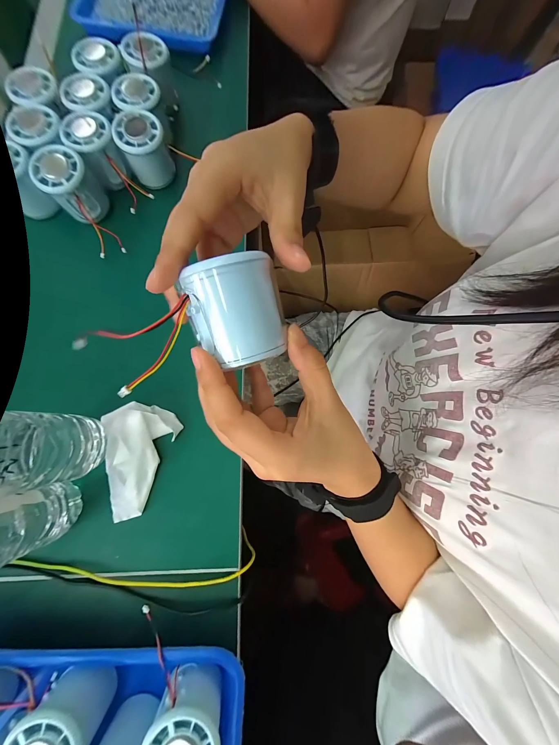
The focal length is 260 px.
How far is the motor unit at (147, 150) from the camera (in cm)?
33.0
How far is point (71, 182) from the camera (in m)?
0.28
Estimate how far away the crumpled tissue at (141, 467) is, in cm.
27.5
